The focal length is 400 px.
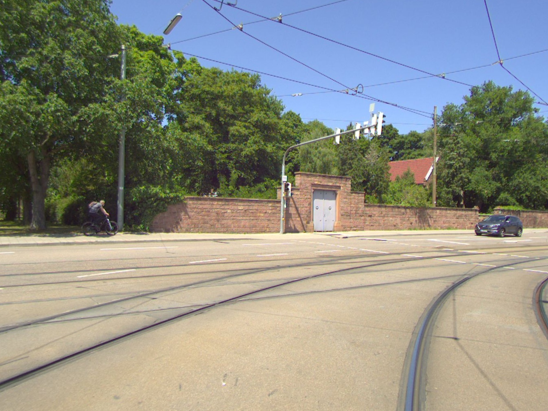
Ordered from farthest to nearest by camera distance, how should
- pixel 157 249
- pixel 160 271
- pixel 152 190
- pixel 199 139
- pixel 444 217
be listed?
pixel 444 217
pixel 199 139
pixel 152 190
pixel 157 249
pixel 160 271

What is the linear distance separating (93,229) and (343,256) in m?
11.9

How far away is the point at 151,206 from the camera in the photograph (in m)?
20.8

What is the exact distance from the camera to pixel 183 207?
22.2 m

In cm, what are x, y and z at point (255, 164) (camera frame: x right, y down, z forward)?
(-149, -312, 3171)

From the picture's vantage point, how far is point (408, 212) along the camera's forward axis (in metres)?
34.5

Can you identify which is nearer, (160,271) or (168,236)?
(160,271)

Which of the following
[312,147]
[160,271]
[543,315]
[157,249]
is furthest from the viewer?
[312,147]

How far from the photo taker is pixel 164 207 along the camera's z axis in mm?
21523

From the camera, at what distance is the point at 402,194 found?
35933 millimetres

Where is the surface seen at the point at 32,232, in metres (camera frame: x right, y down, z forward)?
(-12.38, 1.30, 19.38)

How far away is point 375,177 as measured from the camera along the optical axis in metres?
57.0

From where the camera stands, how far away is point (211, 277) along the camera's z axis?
907 cm

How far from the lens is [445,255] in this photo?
596 inches

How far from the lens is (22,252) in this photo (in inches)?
472

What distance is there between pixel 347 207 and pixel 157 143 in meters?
14.5

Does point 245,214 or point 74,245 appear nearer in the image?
point 74,245

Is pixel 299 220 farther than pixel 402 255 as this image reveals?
Yes

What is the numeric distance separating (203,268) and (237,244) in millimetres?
6901

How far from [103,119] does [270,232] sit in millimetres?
11772

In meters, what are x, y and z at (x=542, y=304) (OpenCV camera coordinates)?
(4.58, 1.64, 7.30)

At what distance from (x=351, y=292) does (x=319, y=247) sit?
896 cm

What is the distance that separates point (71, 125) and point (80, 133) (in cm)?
78
